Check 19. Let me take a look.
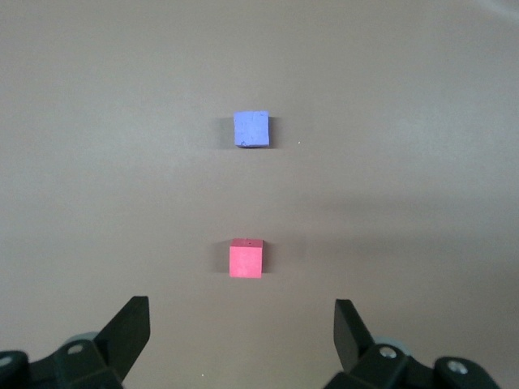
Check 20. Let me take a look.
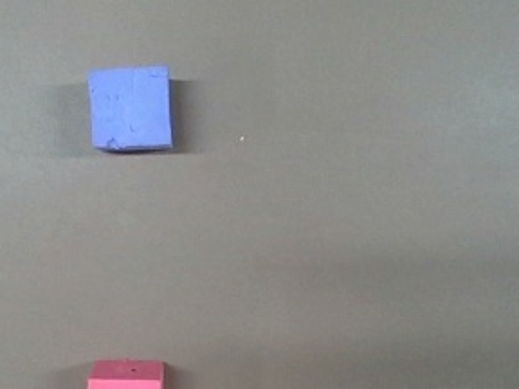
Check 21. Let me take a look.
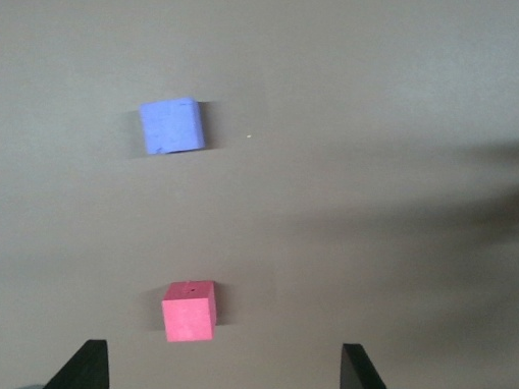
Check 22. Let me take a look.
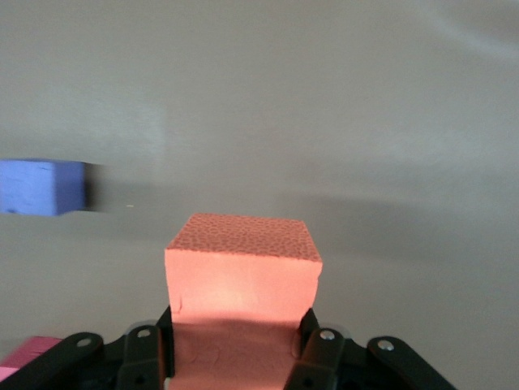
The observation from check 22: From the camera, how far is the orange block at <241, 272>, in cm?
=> ~13.0 centimetres.
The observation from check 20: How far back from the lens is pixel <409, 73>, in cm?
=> ~62.4 centimetres.
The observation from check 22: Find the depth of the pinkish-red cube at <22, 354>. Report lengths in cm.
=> ~39.2 centimetres.
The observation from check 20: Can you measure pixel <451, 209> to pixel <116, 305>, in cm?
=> ~30.3 centimetres.
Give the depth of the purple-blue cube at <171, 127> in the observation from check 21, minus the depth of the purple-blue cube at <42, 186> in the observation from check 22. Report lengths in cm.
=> 12.5 centimetres.
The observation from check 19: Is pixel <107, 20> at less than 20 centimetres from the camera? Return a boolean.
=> False
